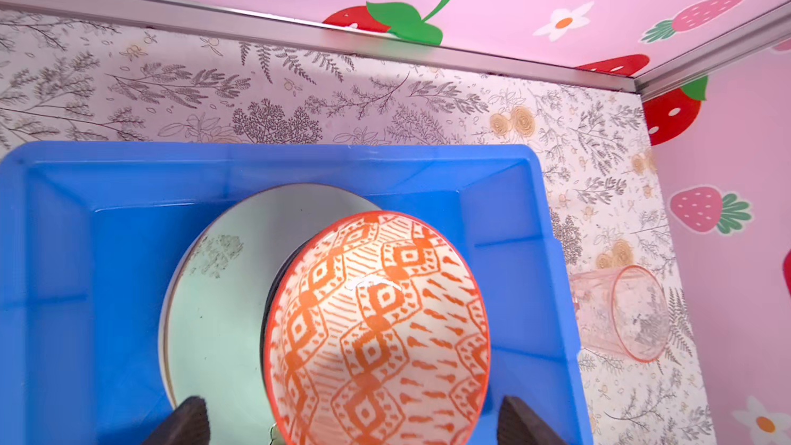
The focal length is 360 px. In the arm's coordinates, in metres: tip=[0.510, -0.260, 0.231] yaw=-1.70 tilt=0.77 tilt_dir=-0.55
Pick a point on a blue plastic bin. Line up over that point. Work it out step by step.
Blue plastic bin: at (105, 210)
Where the gripper would land: (285, 367)
Offset right in the picture ≈ -0.111 m
Offset up in the picture ≈ 0.091 m
Picture right, in the arm's axes = (cos(yaw), sin(yaw)) = (cos(-1.70), sin(-1.70)) = (-0.129, -0.992)
Picture up, in the arm's axes = (-sin(yaw), cos(yaw)) = (0.992, -0.129)
Move = offset right × picture right + offset up × picture up = -0.111 × (-0.129, -0.992) + 0.091 × (0.992, -0.129) = (0.105, 0.098) m
Goal = tip + move = (0.510, -0.260) + (0.105, 0.098) = (0.615, -0.162) m
Length of the move = √(0.105² + 0.098²) = 0.144 m
Lined up before moving (within 0.02 m)? 0.144 ≥ 0.02, so no
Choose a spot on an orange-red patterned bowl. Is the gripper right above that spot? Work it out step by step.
Orange-red patterned bowl: at (378, 339)
Where the gripper would land: (285, 367)
Offset right in the picture ≈ 0.060 m
Offset up in the picture ≈ 0.008 m
Picture right, in the arm's axes = (cos(yaw), sin(yaw)) = (cos(-1.70), sin(-1.70)) = (-0.129, -0.992)
Picture up, in the arm's axes = (-sin(yaw), cos(yaw)) = (0.992, -0.129)
Move = offset right × picture right + offset up × picture up = 0.060 × (-0.129, -0.992) + 0.008 × (0.992, -0.129) = (0.000, -0.061) m
Goal = tip + move = (0.510, -0.260) + (0.000, -0.061) = (0.510, -0.321) m
Length of the move = √(0.000² + (-0.061)²) = 0.061 m
Lined up (within 0.02 m)? 0.061 ≥ 0.02, so no
